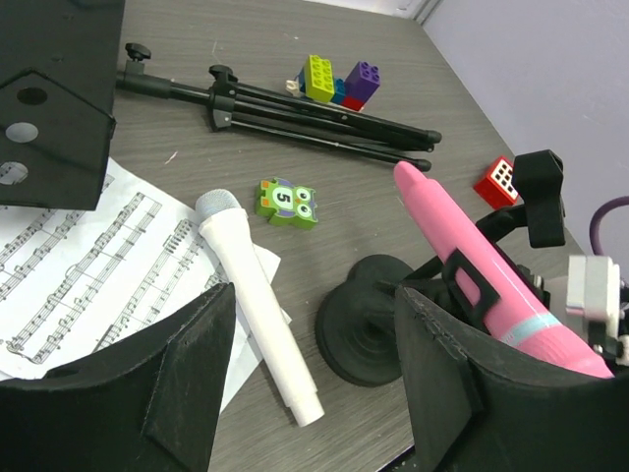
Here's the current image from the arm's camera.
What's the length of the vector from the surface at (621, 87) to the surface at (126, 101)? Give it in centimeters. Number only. 77
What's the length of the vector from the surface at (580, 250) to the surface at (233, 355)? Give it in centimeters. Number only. 69
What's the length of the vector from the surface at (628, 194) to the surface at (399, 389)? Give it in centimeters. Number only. 58
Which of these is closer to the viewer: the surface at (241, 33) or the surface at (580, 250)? surface at (241, 33)
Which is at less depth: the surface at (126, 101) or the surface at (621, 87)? surface at (126, 101)
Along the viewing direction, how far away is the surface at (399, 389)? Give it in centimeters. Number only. 44
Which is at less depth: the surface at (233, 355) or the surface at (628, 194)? surface at (233, 355)
